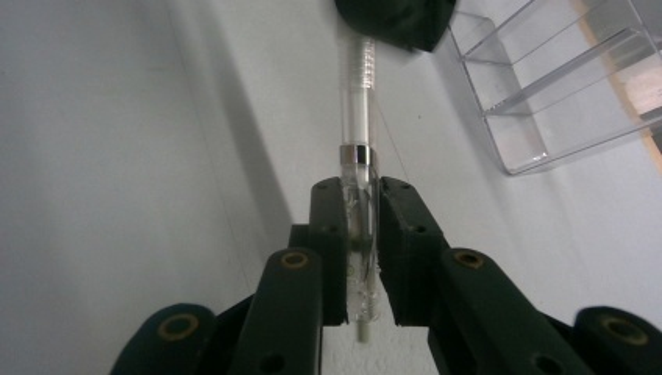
### Tell me the distance between the camera and the surface at x=200, y=199. Answer in centimetres.
12.5 centimetres

### Give me the depth of the surface at x=587, y=355. Answer in centimetres.
5.4 centimetres

### Give me the range from the camera to the surface at x=636, y=236. Answer in centimetres.
26.2 centimetres

